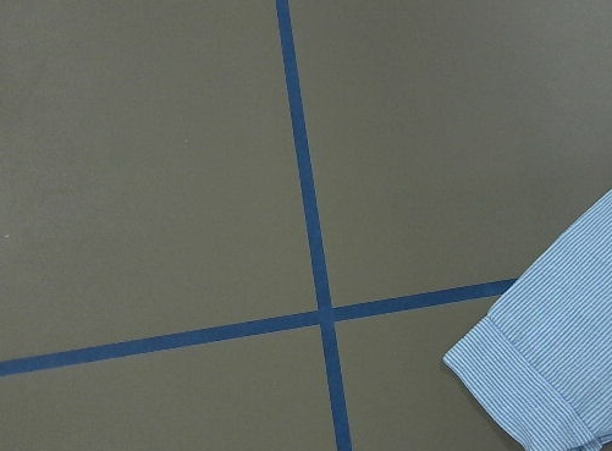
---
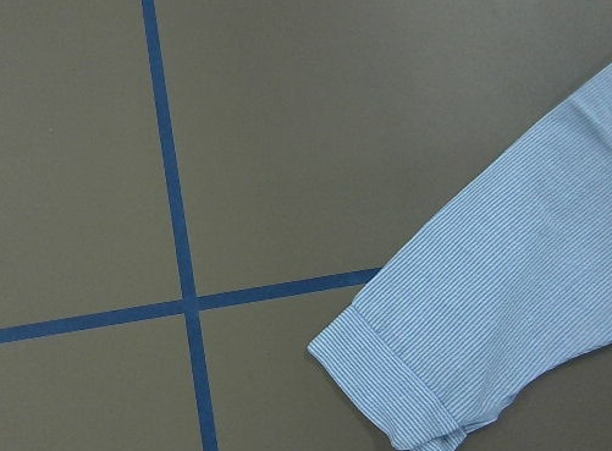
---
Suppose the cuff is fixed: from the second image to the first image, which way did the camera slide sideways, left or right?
left

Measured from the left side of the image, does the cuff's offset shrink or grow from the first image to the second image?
shrink

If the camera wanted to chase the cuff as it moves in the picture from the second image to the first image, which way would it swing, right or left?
right

